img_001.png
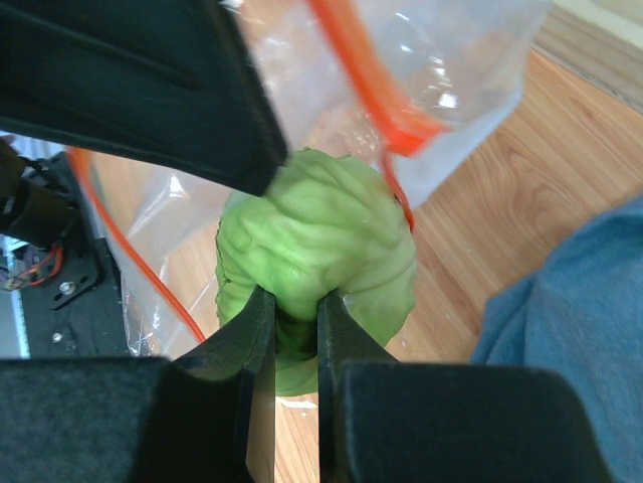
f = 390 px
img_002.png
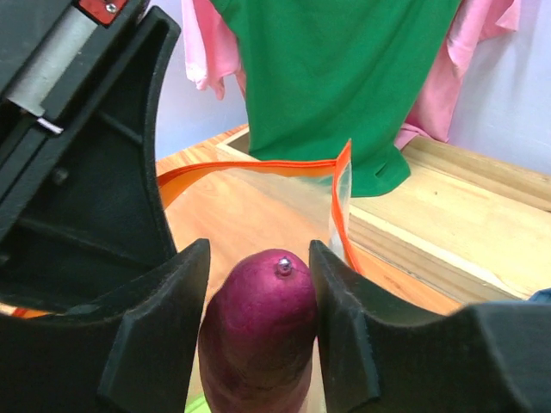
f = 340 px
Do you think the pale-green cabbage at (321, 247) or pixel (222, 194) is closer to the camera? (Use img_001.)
The pale-green cabbage at (321, 247).
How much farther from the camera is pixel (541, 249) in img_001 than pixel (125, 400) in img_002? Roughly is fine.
233 mm.
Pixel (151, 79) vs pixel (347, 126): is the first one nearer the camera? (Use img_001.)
Yes.
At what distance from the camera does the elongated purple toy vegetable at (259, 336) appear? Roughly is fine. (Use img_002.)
98 mm.
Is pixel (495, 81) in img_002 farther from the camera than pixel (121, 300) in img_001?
Yes.
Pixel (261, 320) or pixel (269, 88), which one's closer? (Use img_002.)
Pixel (261, 320).
